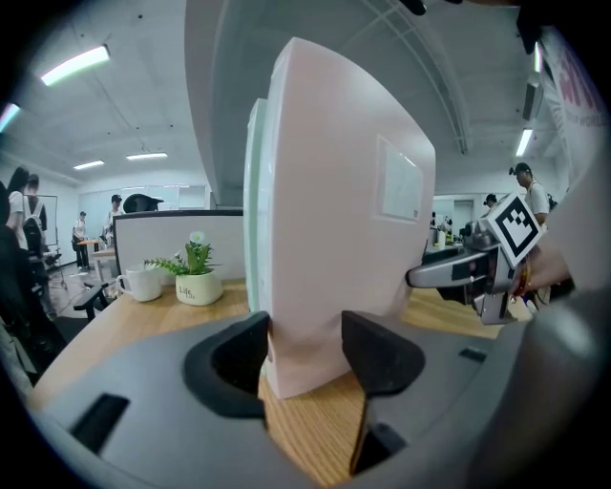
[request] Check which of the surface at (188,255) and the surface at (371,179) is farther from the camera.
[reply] The surface at (188,255).
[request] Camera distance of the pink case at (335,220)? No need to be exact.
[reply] 3 inches.
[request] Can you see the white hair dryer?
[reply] No.
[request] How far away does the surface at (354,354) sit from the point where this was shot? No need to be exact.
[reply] 3 inches.
